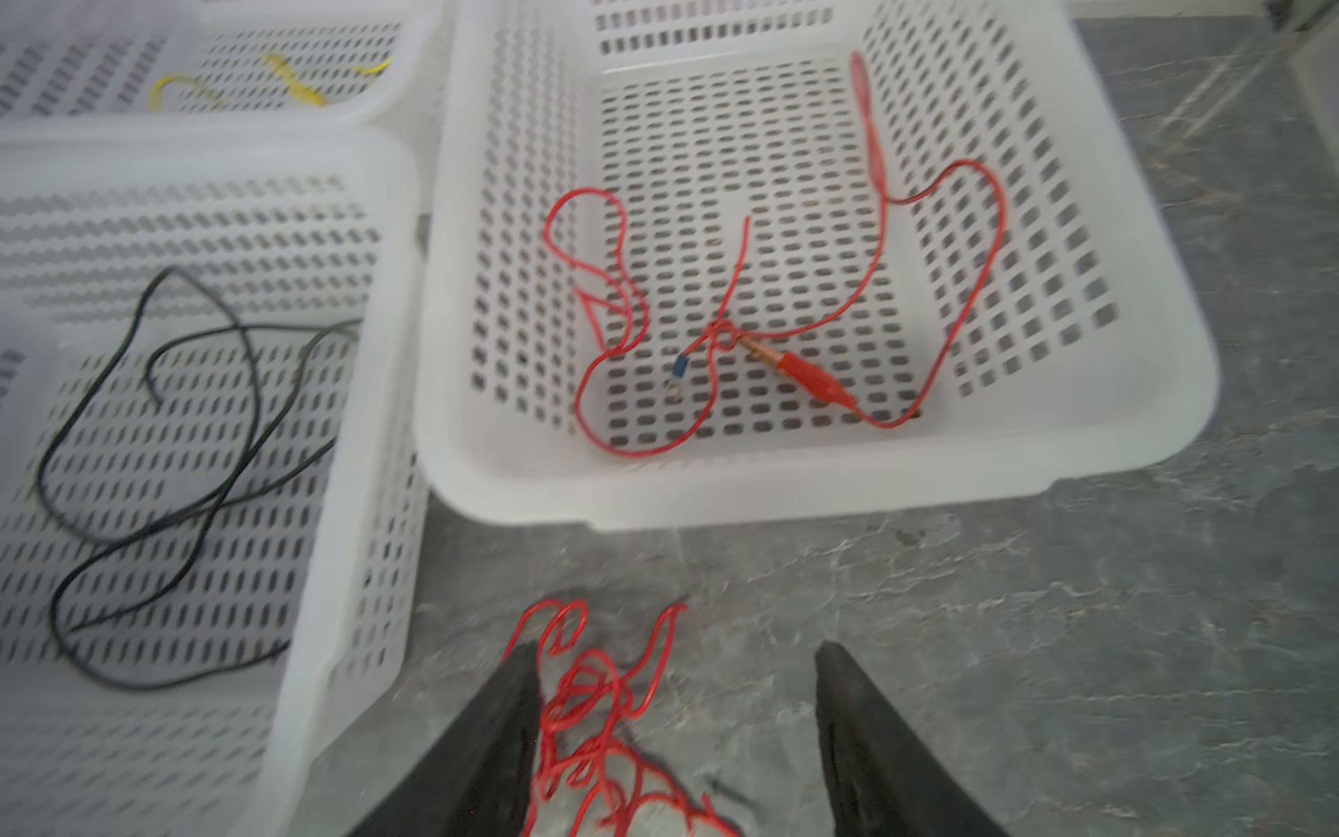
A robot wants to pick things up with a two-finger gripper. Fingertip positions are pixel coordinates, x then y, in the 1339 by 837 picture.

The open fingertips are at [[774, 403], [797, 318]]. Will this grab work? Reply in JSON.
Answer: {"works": true}

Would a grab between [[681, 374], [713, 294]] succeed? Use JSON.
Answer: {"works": false, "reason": "off_balance"}

